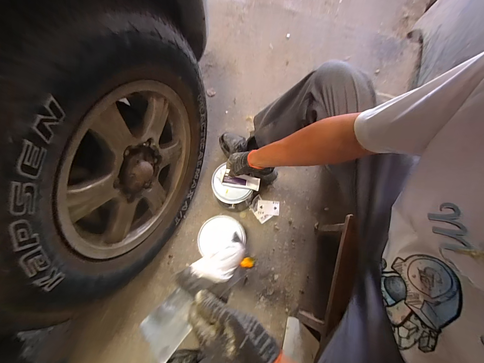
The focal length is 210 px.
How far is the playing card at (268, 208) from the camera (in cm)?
81.7
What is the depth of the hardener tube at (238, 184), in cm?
67.8
